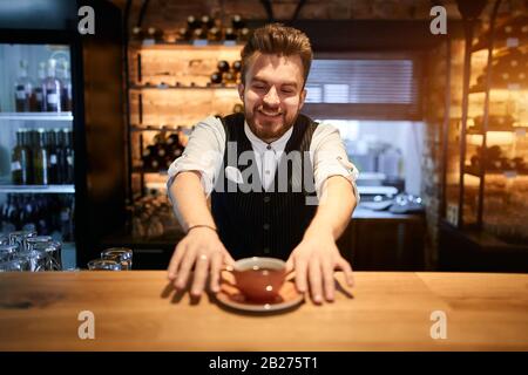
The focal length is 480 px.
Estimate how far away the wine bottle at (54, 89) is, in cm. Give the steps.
Opposite edges: (52, 58), (53, 111)
Real size: about 37.7 cm
Size in pixels = sqrt((53 - 52)^2 + (111 - 58)^2) = 53 px
Distance = focal length * real size / size in pixels = 480 * 37.7 / 53 = 341.4 cm
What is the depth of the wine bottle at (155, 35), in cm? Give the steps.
Opposite edges: (146, 34), (163, 34)
Real size: about 12.5 cm
Size in pixels = 163 - 146 = 17 px
Distance = focal length * real size / size in pixels = 480 * 12.5 / 17 = 352.9 cm
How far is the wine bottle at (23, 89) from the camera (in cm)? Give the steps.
Opposite edges: (23, 59), (23, 112)
Real size: about 38.1 cm
Size in pixels = 112 - 59 = 53 px
Distance = focal length * real size / size in pixels = 480 * 38.1 / 53 = 345.1 cm
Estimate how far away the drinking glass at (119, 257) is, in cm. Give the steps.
Opposite edges: (100, 256), (133, 256)
Real size: about 10.7 cm
Size in pixels = 133 - 100 = 33 px
Distance = focal length * real size / size in pixels = 480 * 10.7 / 33 = 155.6 cm
